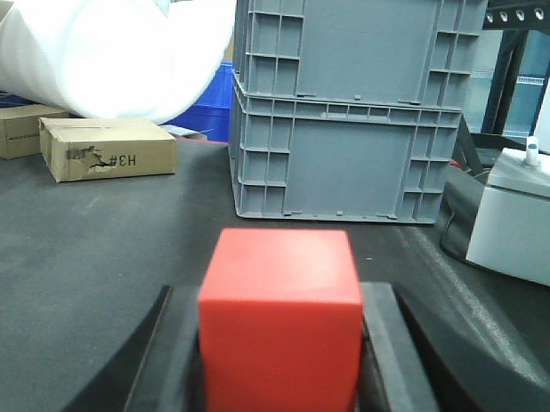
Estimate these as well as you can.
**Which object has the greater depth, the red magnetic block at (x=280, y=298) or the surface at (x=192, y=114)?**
The surface at (x=192, y=114).

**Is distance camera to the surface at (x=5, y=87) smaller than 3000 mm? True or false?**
True.

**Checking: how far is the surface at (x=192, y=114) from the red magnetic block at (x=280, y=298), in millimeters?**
About 1530 mm.

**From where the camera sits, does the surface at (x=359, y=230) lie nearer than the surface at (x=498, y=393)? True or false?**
False.

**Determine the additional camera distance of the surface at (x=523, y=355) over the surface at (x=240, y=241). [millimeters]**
About 409 mm.

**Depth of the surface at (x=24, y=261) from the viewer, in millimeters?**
About 614 mm.

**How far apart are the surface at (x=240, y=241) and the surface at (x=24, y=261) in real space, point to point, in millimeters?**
About 614 mm.

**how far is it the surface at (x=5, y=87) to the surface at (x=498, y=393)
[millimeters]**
About 1398 mm.

